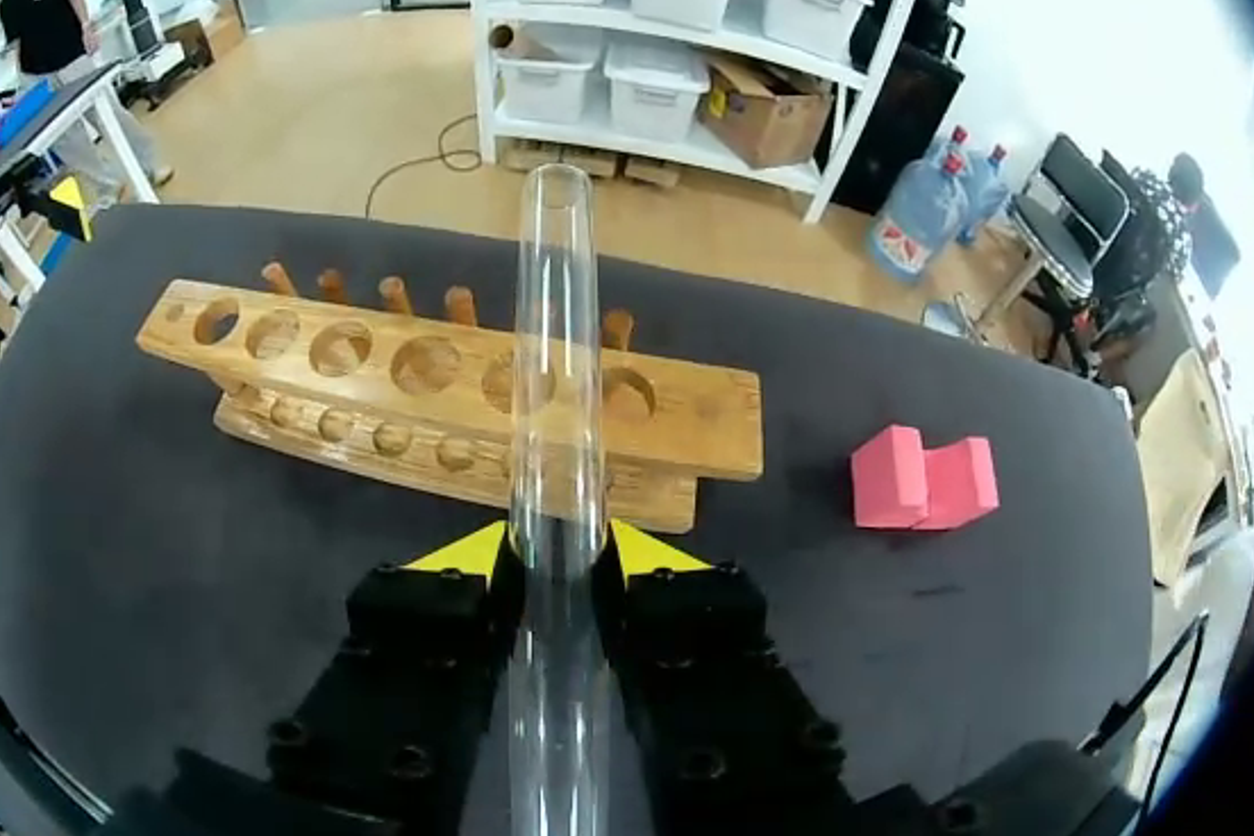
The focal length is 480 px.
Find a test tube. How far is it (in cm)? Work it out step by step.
Position in the image: (553, 503)
Edge pixels: (507, 536), (607, 536)
Apparent span = 607 - 507 = 100 px
True span ≈ 2.2 cm
Distance from the camera = focal length · true span / apparent span = 480 · 2.2 / 100 = 10.6 cm
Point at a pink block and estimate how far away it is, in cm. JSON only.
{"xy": [921, 478], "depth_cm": 17.8}
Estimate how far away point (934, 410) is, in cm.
24.3
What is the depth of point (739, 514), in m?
0.207
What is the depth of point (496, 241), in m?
0.292
